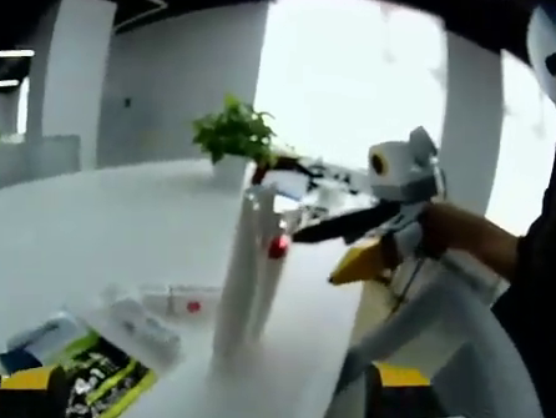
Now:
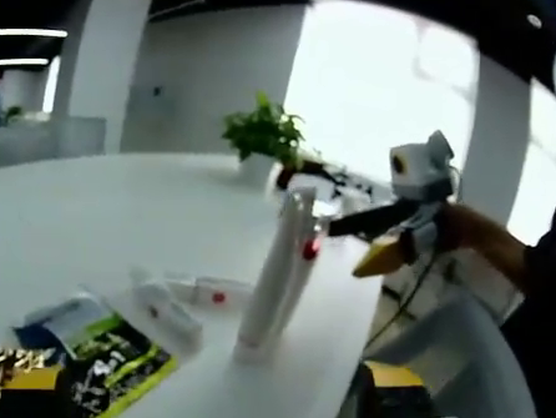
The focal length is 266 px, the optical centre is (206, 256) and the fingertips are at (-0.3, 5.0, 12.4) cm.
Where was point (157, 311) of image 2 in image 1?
[133, 326]
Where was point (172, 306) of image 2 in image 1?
[147, 319]
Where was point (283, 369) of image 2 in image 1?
[262, 374]
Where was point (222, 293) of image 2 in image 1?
[197, 301]
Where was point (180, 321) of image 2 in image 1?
[155, 334]
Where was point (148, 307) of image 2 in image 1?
[124, 323]
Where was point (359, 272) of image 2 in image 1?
[336, 278]
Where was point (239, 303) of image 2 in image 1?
[212, 310]
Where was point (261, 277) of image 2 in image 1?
[226, 281]
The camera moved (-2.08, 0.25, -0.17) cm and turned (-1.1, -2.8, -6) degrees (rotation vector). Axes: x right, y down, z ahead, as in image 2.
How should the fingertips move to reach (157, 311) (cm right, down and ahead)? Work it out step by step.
Same point in image 1: (133, 326)
Lens distortion: too large to triangulate
Estimated depth ≈ 29.2 cm
Right of the camera ≈ -5.5 cm
Down from the camera ≈ 6.3 cm
Offset = (right, down, depth) − fingertips = (-5.5, 6.3, 29.2) − (-0.3, 5.0, 12.4) = (-5.2, 1.3, 16.8) cm
Would closing now pinch that exact spot? no
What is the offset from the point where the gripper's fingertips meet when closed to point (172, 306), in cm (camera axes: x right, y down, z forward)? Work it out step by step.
Same point in image 1: (147, 319)
Lens distortion: too large to triangulate
Estimated depth ≈ 28.6 cm
Right of the camera = (x − centre x) × depth ÷ focal length = (172 − 206) × 28.6 ÷ 266 = -3.7 cm
Down from the camera = (y − centre y) × depth ÷ focal length = (306 − 256) × 28.6 ÷ 266 = 5.4 cm
Offset = (right, down, depth) − fingertips = (-3.7, 5.4, 28.6) − (-0.3, 5.0, 12.4) = (-3.4, 0.4, 16.2) cm
Would closing now pinch that exact spot? no
